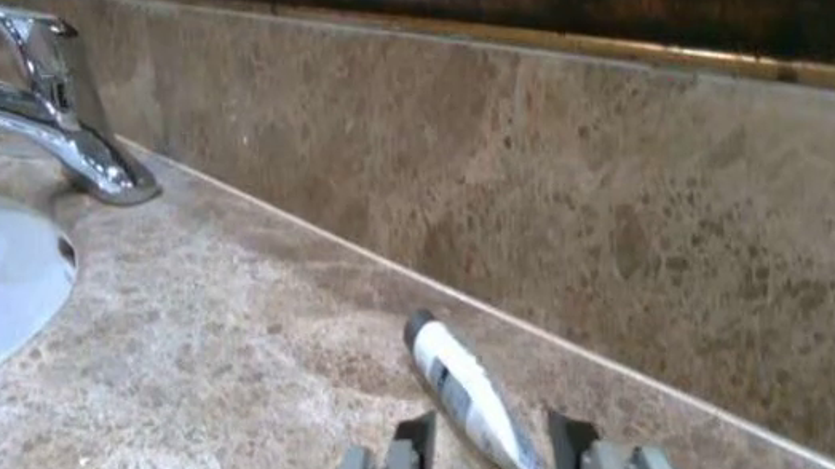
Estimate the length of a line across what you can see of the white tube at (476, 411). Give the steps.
Actual span ≈ 2.6 cm
Opposite edges: (456, 427), (500, 393)
Span in the image = sqrt((500 - 456)^2 + (427 - 393)^2) = 56 px
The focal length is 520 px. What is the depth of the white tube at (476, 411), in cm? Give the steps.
Distance = focal length * actual span / span in the image = 520 * 2.6 / 56 = 24.1 cm
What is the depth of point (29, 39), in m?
0.440
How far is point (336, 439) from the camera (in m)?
0.248
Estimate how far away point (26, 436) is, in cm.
24.8
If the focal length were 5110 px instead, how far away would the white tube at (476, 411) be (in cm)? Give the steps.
Distance = focal length * actual span / span in the image = 5110 * 2.6 / 56 = 237.2 cm
